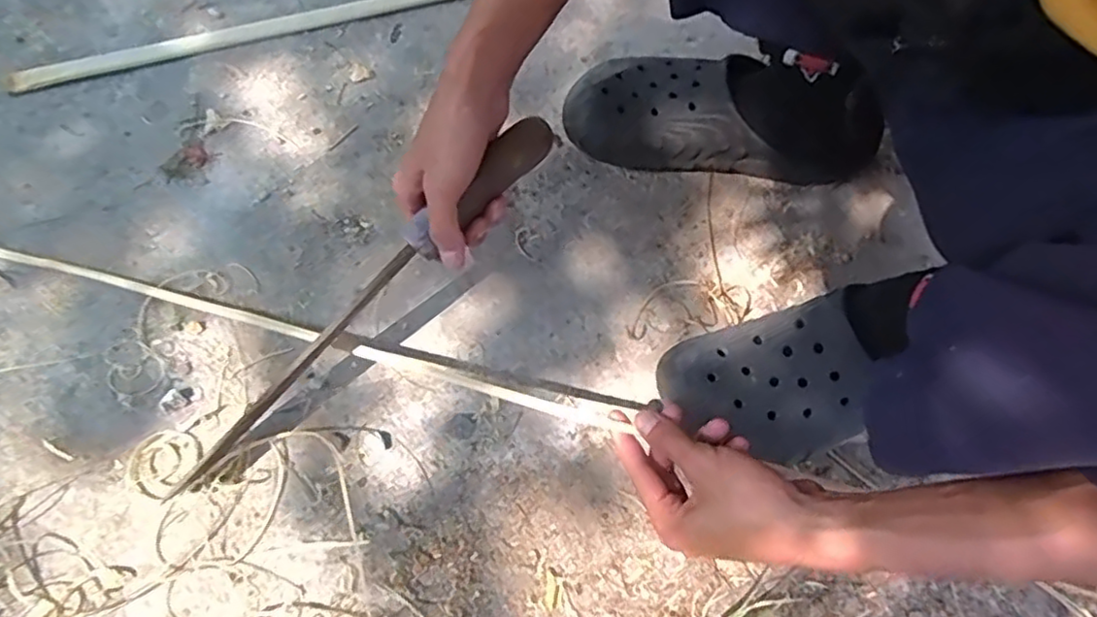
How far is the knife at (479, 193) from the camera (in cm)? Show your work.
Edge pixels: (163, 500), (553, 137)
Real size parallel to the image plane ≈ 39.9 cm
Apparent size = √((553 − 163)² + (500 − 137)²) = 533 px
Focal length ≈ 660 px
Distance from the camera = focal length × real size / apparent size = 660 × 39.9 / 533 = 49.4 cm
